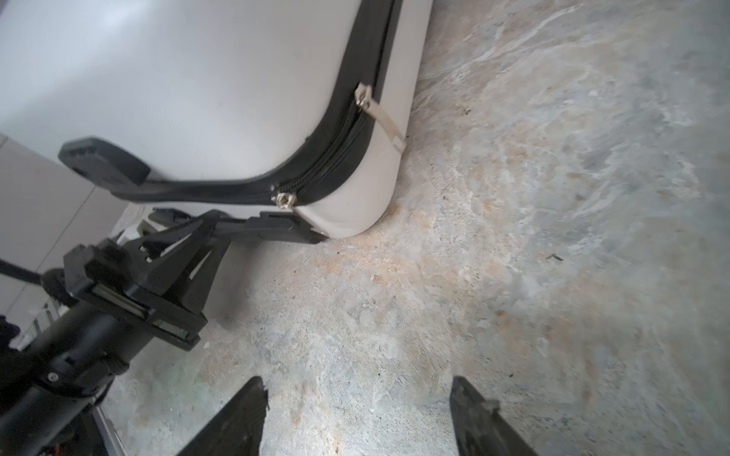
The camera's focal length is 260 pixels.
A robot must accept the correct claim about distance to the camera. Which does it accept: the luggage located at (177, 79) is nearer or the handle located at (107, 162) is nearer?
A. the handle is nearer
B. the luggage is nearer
B
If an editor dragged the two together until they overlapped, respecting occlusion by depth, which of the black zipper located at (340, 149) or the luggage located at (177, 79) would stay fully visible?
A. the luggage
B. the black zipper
A
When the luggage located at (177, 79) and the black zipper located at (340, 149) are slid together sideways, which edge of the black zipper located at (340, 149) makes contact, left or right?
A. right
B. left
B
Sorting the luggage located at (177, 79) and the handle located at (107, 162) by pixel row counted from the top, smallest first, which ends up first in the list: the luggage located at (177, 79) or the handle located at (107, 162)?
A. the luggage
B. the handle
A
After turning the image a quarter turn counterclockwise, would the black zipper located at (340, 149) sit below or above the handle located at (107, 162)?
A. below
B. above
B
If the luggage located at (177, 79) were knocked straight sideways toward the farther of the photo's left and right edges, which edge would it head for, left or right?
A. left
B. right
B
